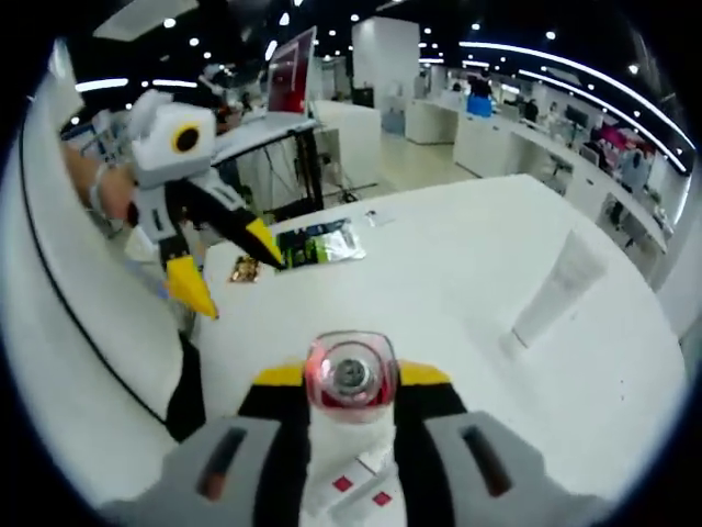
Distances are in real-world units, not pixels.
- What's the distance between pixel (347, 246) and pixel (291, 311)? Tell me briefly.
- ~159 millimeters
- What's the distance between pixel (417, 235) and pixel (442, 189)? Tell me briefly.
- ~235 millimeters
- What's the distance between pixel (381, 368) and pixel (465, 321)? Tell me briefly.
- ~259 millimeters
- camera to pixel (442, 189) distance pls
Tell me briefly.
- 574 millimeters.
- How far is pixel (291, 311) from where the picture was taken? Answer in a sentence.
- It's 323 millimeters away.
